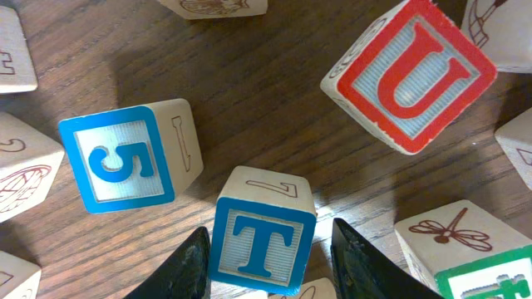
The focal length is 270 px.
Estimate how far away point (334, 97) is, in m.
0.088
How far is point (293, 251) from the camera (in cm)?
8.0
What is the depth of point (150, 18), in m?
0.098
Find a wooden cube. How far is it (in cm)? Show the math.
Pixel: (264, 218)
Edges: (215, 220), (312, 240)
Apparent size = sqrt((312 - 215)**2 + (240 - 220)**2) = 99 px
Real size ~ 2.9 cm
Depth = focal length * real size / apparent size = 270 * 2.9 / 99 = 7.9 cm
